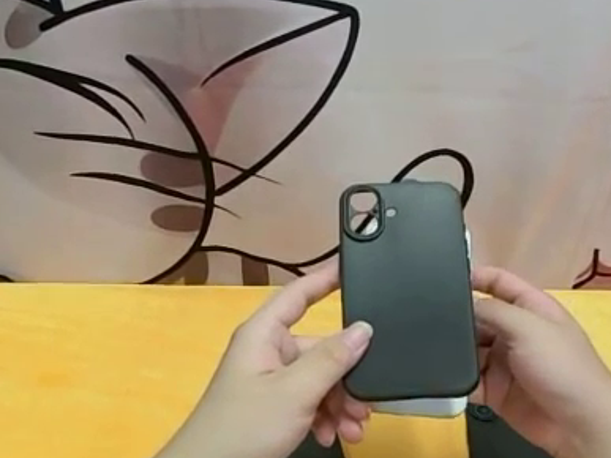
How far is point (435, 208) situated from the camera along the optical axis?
442mm

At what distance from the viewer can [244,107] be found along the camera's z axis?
0.684m

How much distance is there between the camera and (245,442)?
36.5 centimetres

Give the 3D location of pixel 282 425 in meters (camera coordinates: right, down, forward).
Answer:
(-0.012, 0.111, 0.369)

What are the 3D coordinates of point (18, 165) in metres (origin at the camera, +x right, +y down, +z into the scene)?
(-0.289, -0.070, 0.743)

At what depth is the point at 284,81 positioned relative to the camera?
26.15 inches

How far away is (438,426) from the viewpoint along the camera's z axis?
617 millimetres

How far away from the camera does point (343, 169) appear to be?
72.3 cm

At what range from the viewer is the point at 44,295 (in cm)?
81.8

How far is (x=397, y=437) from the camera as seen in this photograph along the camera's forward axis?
617 mm

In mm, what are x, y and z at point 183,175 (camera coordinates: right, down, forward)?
(-122, -59, 737)

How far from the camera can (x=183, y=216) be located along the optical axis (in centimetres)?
76.4

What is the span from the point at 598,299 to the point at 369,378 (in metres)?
0.481
